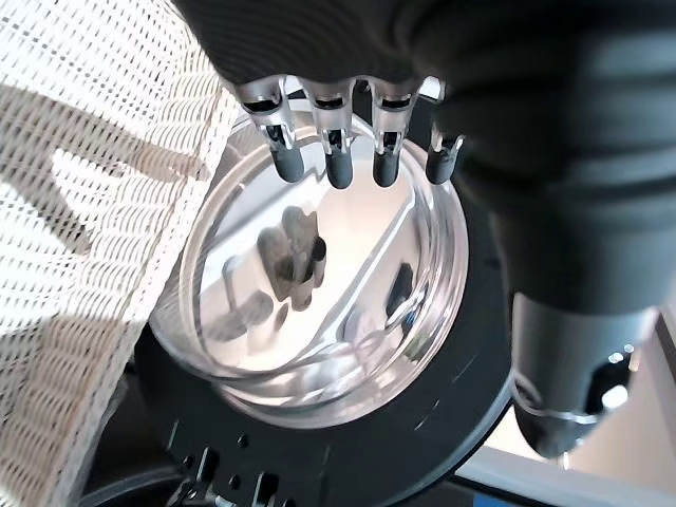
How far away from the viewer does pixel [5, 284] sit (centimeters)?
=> about 22.6 cm
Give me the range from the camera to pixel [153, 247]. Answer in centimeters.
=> about 25.1 cm
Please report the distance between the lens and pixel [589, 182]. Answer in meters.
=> about 0.049 m
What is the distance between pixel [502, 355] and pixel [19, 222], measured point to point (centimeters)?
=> about 34.4 cm
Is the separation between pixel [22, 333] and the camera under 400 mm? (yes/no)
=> yes
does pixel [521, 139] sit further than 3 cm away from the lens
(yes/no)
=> yes
